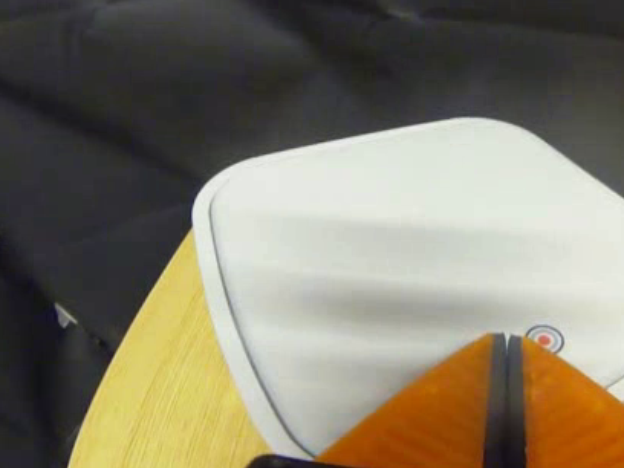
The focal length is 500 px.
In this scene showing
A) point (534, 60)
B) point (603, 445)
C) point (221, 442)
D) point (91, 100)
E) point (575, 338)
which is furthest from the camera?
point (91, 100)

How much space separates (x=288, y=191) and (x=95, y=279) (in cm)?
69.4

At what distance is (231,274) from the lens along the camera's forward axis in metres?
0.234

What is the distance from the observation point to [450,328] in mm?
191

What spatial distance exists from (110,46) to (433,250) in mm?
459

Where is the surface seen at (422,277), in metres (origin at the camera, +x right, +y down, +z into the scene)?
(0.049, 0.023, 0.216)

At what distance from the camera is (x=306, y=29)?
17.45 inches

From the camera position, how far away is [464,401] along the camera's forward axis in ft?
0.373

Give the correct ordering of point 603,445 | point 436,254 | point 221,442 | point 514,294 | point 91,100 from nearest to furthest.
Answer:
point 603,445, point 514,294, point 436,254, point 221,442, point 91,100

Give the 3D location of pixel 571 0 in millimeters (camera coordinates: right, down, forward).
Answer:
(210, -226, 328)

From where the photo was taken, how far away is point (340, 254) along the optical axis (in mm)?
236

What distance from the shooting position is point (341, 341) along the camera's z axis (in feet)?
0.641

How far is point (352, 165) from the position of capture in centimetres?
29.5

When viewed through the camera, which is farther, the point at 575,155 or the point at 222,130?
the point at 222,130

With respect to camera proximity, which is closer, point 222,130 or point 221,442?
point 221,442

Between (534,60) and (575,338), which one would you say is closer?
(575,338)

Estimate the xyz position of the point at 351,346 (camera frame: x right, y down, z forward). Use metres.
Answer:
(0.013, 0.051, 0.193)

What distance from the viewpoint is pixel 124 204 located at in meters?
0.736

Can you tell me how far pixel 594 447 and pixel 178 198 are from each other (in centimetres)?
72.6

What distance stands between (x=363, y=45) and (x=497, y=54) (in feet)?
0.429

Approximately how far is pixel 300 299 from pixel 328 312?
1.5 centimetres

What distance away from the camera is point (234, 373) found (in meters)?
0.187

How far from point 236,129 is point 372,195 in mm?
356
